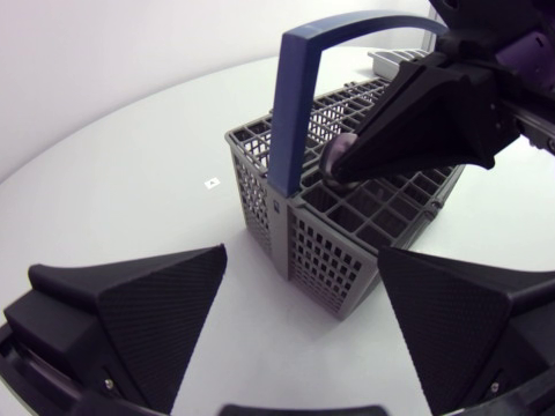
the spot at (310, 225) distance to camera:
5.8 inches
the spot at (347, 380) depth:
7.0 inches
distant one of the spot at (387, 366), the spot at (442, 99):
the spot at (387, 366)
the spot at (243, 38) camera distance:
23.2 inches
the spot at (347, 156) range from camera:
5.0 inches
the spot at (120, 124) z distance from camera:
17.6 inches
